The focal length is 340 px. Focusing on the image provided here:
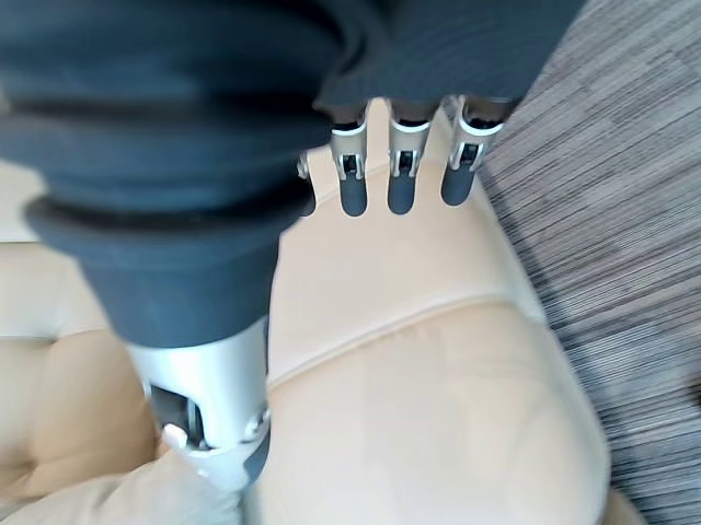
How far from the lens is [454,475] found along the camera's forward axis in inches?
10.68

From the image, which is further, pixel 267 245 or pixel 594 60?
pixel 594 60

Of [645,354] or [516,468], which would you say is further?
[645,354]

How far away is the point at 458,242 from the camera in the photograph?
1.148 feet

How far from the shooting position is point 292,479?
35.9 cm

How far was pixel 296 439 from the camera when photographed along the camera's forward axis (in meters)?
0.368

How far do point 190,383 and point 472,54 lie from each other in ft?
0.268

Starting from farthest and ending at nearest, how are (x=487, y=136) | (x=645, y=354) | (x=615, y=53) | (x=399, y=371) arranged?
(x=615, y=53), (x=645, y=354), (x=399, y=371), (x=487, y=136)

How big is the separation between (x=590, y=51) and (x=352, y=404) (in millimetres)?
761

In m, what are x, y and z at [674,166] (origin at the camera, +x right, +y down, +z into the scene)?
(0.513, -0.169, 0.519)

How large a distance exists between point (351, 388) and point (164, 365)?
29.4 centimetres

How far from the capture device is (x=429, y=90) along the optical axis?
0.229 feet

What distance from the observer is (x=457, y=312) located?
31.5 cm

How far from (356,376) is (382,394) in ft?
0.106

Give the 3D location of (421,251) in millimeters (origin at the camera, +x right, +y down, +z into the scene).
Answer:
(86, -27, 346)

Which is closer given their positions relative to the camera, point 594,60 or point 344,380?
point 344,380

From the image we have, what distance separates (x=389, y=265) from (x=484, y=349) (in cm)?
11.8

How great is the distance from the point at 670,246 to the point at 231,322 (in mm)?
673

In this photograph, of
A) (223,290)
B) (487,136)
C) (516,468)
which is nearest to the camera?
(223,290)

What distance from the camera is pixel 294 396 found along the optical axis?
383 mm

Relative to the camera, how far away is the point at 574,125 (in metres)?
0.621

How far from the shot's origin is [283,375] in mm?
399

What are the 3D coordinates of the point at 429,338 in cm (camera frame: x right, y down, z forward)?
(8.6, 5.5, 31.3)
